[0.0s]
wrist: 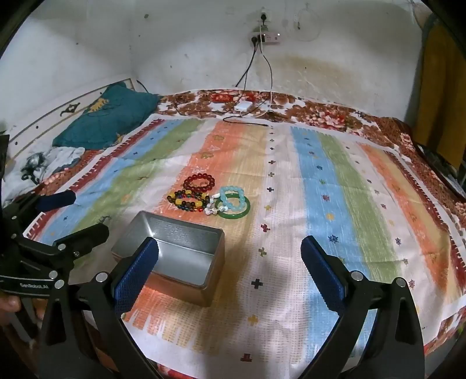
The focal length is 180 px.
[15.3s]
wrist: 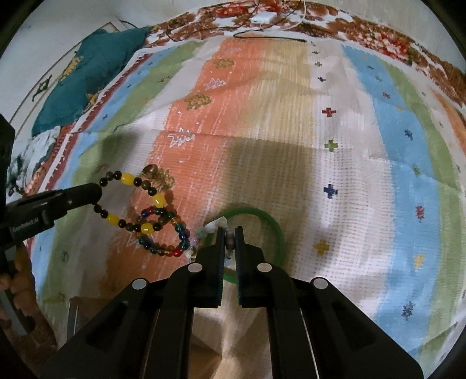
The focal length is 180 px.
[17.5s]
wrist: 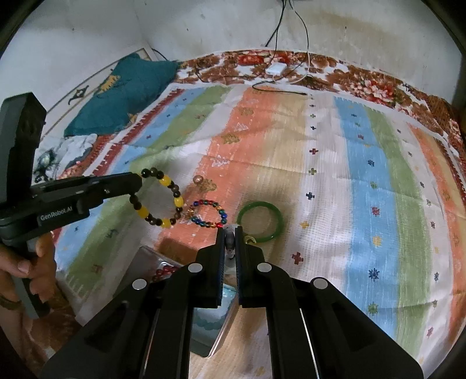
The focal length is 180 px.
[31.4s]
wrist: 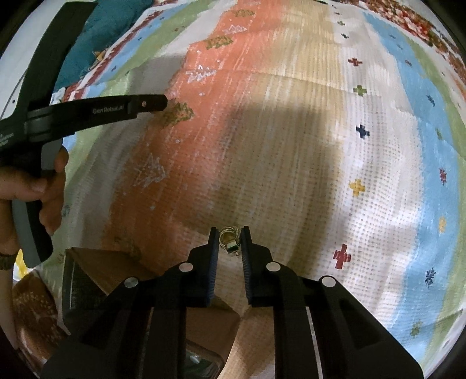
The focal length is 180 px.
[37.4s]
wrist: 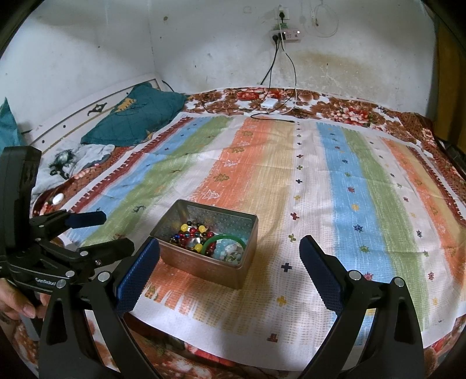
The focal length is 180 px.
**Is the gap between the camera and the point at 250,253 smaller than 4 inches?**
no

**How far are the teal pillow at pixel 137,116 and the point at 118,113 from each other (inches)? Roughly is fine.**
6 inches

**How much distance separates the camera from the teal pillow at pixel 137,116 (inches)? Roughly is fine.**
29 inches

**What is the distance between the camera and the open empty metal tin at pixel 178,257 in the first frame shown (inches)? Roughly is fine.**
11 inches

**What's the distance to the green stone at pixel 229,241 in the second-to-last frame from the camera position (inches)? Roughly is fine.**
5 inches

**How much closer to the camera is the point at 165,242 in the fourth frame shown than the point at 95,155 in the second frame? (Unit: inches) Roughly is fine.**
4 inches

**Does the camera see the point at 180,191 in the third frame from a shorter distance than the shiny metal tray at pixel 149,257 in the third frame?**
no

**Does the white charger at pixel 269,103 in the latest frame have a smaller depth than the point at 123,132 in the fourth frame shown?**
no

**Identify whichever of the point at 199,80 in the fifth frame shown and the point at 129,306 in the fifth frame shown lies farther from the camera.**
the point at 199,80 in the fifth frame shown

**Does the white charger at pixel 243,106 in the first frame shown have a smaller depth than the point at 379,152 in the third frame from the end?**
no

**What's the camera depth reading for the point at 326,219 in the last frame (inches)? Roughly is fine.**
12 inches

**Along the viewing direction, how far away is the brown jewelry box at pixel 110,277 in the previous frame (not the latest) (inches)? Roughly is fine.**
4 inches

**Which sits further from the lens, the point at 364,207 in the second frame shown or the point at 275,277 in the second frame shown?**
the point at 364,207 in the second frame shown

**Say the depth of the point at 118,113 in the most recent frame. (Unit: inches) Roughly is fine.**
30 inches

